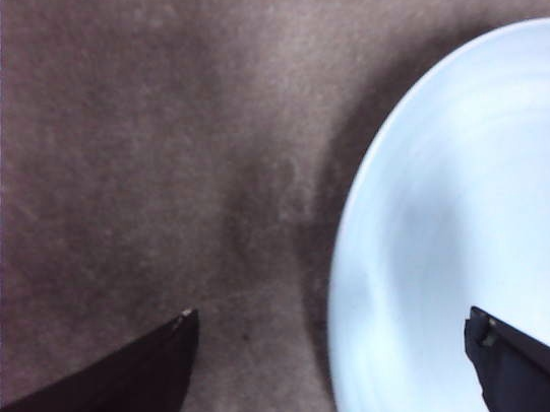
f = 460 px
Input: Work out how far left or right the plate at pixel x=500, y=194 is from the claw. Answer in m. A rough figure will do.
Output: Right: 0.07 meters
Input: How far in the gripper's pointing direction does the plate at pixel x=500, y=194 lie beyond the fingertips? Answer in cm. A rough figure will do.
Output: Roughly 6 centimeters
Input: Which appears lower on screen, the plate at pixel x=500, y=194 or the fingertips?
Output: The fingertips
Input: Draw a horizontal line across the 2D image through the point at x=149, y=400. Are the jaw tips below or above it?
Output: Above
